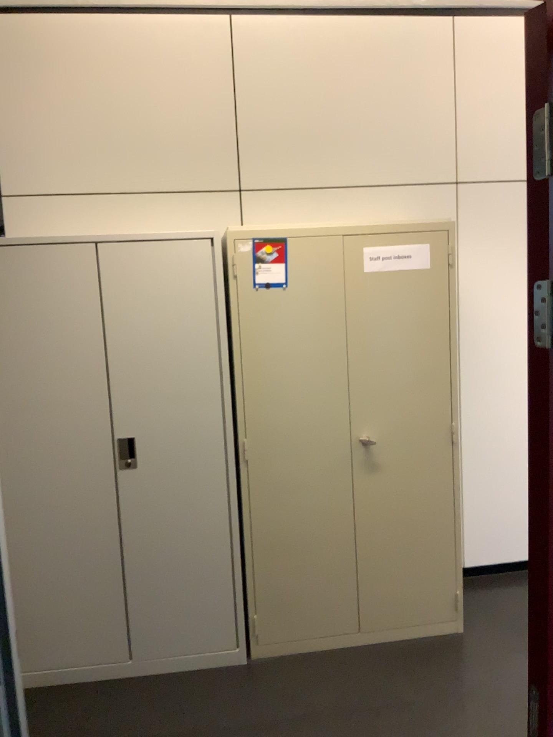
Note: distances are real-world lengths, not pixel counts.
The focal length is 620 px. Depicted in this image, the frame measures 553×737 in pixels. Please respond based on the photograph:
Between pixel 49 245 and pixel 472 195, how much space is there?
2.11 meters

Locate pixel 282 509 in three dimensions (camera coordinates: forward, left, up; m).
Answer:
(2.72, -0.03, -0.66)

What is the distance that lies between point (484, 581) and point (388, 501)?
3.48ft

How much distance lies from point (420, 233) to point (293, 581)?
5.37 feet

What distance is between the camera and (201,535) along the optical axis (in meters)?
2.65

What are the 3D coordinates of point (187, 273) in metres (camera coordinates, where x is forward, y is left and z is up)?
(2.53, 0.36, 0.36)

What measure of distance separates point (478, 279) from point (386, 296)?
84 cm

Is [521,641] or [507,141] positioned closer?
[521,641]

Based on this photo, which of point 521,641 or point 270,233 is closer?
point 270,233

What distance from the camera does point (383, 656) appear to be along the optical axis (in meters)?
2.73

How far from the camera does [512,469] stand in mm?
3434

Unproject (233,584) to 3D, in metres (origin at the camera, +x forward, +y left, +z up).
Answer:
(2.70, 0.18, -0.98)

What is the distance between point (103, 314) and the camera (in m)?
2.51

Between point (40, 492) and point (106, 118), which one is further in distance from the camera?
point (106, 118)

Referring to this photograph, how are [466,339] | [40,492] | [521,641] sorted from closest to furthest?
[40,492], [521,641], [466,339]

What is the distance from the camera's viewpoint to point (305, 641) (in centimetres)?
280

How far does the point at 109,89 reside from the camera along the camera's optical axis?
291 cm

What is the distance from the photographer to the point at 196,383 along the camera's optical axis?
2.58m

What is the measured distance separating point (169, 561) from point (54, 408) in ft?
2.66

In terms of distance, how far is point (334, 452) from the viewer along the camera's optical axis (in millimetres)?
2725

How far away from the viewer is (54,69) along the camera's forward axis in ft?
9.43

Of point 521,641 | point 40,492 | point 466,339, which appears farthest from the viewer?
point 466,339

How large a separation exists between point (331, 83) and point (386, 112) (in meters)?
0.31
